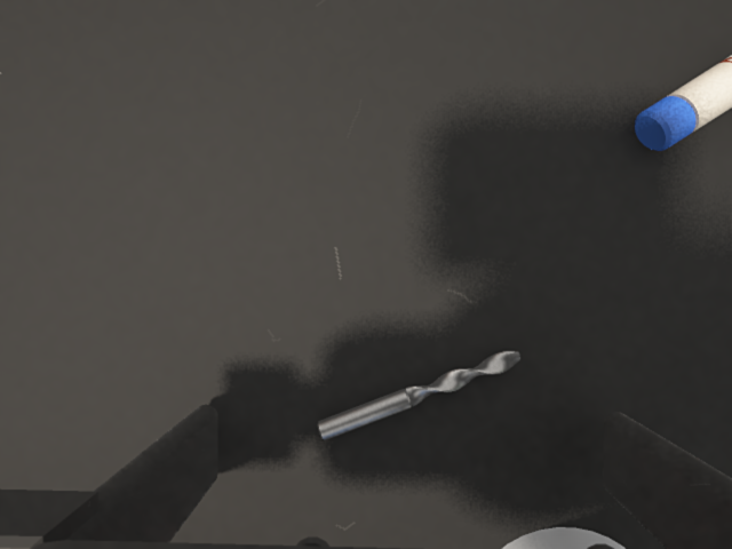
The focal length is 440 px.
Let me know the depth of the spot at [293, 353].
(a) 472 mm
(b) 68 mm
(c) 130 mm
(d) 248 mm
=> c
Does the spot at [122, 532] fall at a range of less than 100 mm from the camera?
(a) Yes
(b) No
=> a
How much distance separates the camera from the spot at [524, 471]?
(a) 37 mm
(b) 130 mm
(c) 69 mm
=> b
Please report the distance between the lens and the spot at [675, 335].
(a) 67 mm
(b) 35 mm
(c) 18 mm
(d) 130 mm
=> d
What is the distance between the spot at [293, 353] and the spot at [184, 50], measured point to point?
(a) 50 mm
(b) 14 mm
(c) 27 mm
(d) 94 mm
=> d
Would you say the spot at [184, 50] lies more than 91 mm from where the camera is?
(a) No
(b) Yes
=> b
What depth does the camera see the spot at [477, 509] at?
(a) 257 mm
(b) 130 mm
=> b
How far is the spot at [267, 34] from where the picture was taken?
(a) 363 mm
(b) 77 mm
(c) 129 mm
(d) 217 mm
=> c
